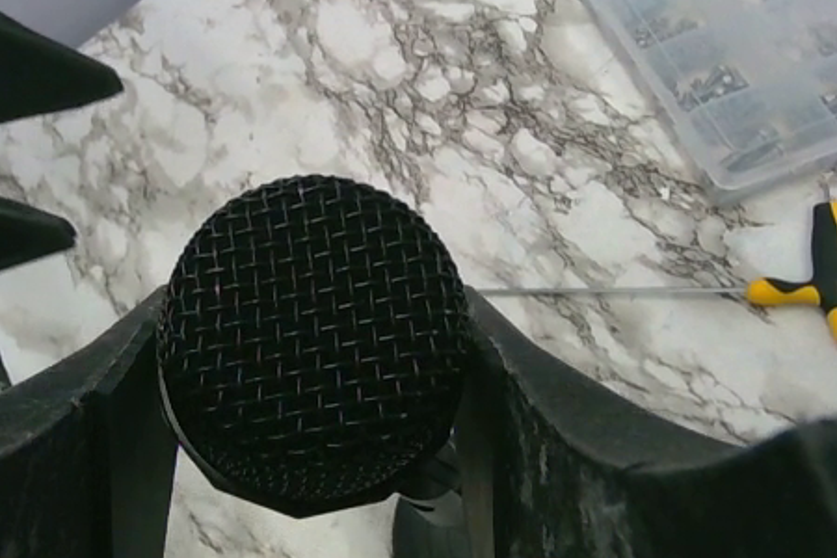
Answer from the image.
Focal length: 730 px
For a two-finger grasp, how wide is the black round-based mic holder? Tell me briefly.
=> Around 51 mm, I'd say.
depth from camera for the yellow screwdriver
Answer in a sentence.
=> It's roughly 362 mm from the lens.
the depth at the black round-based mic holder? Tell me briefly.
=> Approximately 119 mm.
